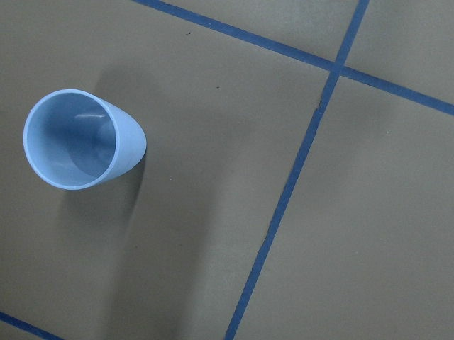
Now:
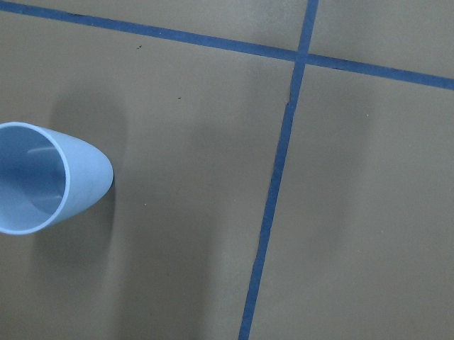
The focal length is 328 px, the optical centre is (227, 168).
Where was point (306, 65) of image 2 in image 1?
[340, 76]
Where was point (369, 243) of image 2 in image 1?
[367, 247]
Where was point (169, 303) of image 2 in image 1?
[178, 271]
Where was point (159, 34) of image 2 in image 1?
[209, 24]
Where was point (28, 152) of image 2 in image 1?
[76, 116]
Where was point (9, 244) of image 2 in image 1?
[42, 195]
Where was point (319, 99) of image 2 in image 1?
[346, 110]
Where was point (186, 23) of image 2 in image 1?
[236, 18]
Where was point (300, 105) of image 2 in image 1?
[327, 113]
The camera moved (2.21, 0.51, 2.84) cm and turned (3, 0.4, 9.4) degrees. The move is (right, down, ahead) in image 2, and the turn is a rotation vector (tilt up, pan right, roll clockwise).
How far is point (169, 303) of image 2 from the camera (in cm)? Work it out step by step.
Same point in image 1: (178, 271)
Lens distortion: small
Without the rotation = (178, 271) rotated by (-3, -0.4, -9.4) degrees = (194, 297)
Shift in x = 194 − 169 = 25 px
Pixels from centre = 194 − 227 = -33 px
Depth = (focal length × move right − pixels from centre × move ahead) ÷ shift = (328 × 2.21 − (-33) × 2.84) ÷ 25 = (724.88 − (-93.72)) ÷ 25 = 818.6 ÷ 25 = 32.7 cm
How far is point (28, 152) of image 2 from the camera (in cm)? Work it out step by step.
Same point in image 1: (76, 116)
Lens distortion: small
Without the rotation = (76, 116) rotated by (-3, -0.4, -9.4) degrees = (69, 159)
Shift in x = 69 − 28 = 41 px
Pixels from centre = 69 − 227 = -158 px
Depth = (focal length × move right − pixels from centre × move ahead) ÷ shift = (328 × 2.21 − (-158) × 2.84) ÷ 41 = (724.88 − (-448.72)) ÷ 41 = 1173.6 ÷ 41 = 28.6 cm
